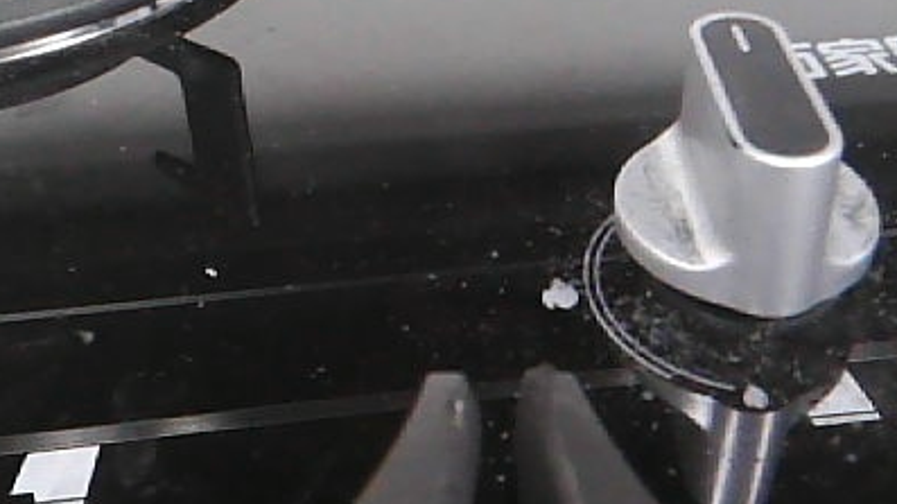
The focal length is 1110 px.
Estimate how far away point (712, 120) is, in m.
0.169
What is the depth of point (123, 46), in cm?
26.9
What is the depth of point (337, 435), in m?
0.171
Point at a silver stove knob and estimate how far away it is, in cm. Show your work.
Pixel: (742, 211)
Opposite edges: (704, 299), (810, 81)
Span in the image = √((810 - 704)² + (299 - 81)²) = 242 px
Physical span ≈ 3.7 cm
Distance = focal length × physical span / span in the image = 1110 × 3.7 / 242 = 17.0 cm
